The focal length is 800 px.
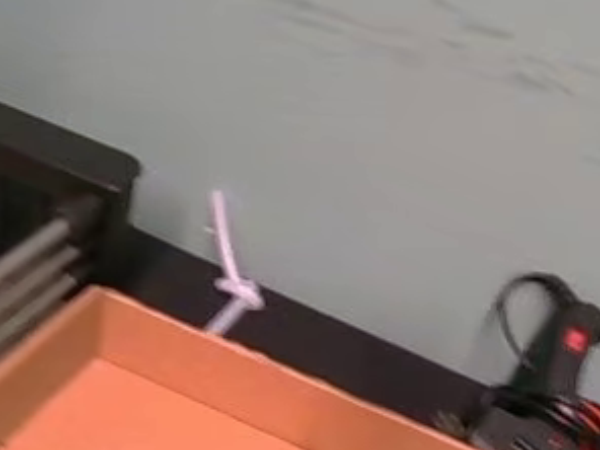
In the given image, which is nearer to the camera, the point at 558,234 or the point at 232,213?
the point at 558,234

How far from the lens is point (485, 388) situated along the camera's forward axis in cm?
42.1

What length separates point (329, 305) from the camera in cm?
45.4

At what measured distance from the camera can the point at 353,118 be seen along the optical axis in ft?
1.31

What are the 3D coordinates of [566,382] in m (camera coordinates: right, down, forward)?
(0.121, 0.072, 0.350)

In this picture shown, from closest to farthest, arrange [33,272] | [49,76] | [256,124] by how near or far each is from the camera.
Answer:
1. [33,272]
2. [256,124]
3. [49,76]

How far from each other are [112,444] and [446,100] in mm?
215

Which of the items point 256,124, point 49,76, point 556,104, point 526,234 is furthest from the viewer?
point 49,76

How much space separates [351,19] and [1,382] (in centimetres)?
21.8

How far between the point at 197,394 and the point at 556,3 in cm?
23.7

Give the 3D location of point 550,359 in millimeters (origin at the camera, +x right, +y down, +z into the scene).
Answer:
(117, 63, 360)

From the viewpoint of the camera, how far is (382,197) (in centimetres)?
41.2

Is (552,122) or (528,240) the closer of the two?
(552,122)

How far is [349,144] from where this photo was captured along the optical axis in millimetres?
408

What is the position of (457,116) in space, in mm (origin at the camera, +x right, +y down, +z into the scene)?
(75, -52, 378)

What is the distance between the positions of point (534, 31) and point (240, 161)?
17.2 cm

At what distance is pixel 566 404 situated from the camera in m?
0.34

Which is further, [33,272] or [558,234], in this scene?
[558,234]

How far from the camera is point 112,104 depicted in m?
0.46

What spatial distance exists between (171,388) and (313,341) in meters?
0.09

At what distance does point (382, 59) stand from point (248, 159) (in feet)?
0.32

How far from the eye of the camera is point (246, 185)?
0.45 metres

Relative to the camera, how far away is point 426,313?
0.43m
